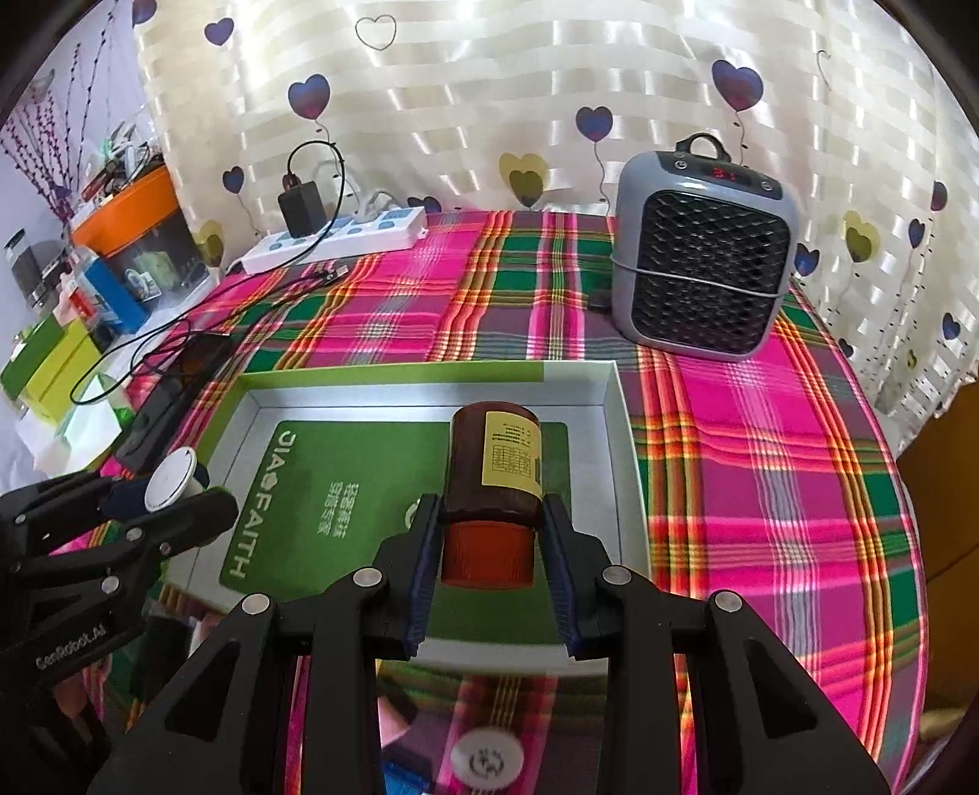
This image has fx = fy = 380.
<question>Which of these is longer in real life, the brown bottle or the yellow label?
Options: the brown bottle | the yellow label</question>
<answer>the brown bottle</answer>
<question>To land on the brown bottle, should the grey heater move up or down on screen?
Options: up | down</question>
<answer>down</answer>
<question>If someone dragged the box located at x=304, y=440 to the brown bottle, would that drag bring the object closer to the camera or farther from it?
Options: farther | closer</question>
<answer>closer</answer>
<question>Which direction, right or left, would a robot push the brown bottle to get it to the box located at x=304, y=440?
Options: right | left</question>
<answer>left</answer>
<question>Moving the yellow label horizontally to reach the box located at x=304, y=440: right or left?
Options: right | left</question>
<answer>left</answer>
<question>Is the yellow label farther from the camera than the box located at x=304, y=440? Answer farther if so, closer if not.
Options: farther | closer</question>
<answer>closer</answer>
